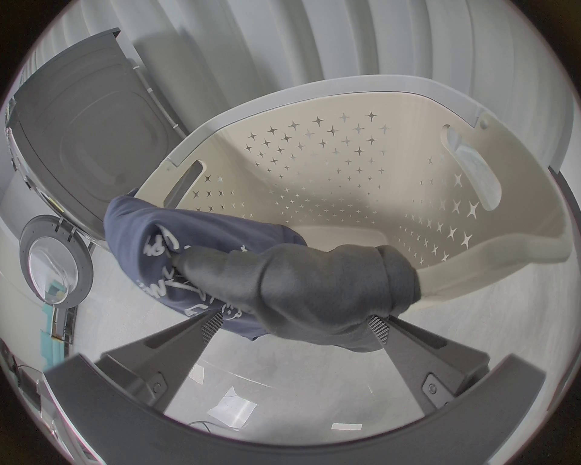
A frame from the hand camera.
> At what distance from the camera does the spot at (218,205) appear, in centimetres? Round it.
Around 28 centimetres.
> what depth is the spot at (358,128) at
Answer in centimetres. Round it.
Depth: 20 centimetres.
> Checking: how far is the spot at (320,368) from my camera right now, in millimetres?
Somewhere near 267 millimetres.
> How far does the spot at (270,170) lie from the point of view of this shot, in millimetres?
I'd say 320 millimetres.
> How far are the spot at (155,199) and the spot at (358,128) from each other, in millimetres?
Around 316 millimetres.
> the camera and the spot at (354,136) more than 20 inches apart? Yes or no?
No
